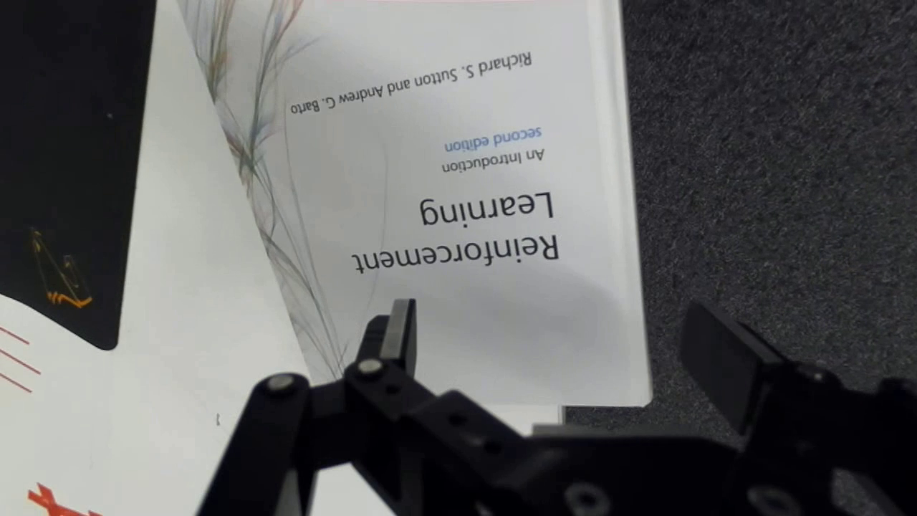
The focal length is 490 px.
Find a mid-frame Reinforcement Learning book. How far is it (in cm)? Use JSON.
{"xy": [458, 180], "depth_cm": 21.1}
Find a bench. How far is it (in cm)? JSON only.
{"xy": [165, 423], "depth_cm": 40.8}
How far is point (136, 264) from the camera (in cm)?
34.5
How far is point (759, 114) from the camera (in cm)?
84.5
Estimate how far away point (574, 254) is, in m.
0.209
